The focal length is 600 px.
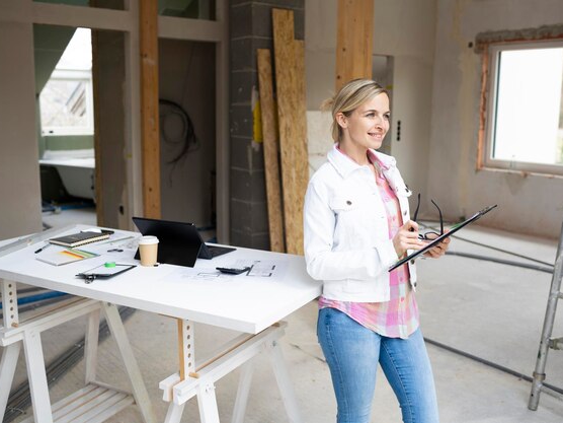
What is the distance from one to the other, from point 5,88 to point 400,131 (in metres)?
4.59

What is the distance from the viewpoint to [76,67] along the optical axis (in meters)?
9.52

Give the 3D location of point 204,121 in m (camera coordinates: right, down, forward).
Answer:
(-0.83, -0.96, 6.38)

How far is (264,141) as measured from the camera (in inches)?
207

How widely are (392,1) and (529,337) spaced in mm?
4573

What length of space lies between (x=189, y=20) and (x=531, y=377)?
156 inches

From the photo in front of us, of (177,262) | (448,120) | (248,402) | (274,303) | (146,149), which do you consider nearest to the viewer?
(274,303)

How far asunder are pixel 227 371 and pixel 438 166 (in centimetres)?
620

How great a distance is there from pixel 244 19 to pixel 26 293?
289 cm

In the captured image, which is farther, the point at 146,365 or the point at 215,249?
the point at 146,365

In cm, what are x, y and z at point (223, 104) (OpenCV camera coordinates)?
(-55, -101, 566)

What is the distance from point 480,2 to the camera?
6.97 metres

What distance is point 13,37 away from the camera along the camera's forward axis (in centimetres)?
452

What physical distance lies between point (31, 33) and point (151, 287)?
3358mm

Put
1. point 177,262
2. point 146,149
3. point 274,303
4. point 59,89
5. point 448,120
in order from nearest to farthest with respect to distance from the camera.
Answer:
point 274,303
point 177,262
point 146,149
point 448,120
point 59,89

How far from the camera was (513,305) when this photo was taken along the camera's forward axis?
435cm

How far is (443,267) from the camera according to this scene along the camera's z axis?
5382 millimetres

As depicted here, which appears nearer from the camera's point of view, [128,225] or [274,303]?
[274,303]

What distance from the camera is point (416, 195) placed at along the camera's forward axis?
7.56m

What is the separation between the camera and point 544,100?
6768 millimetres

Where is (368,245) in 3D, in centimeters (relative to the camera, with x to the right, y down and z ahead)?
(27, 11, 183)

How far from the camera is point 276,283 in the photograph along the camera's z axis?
2.06 meters

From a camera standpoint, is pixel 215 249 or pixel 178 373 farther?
pixel 215 249
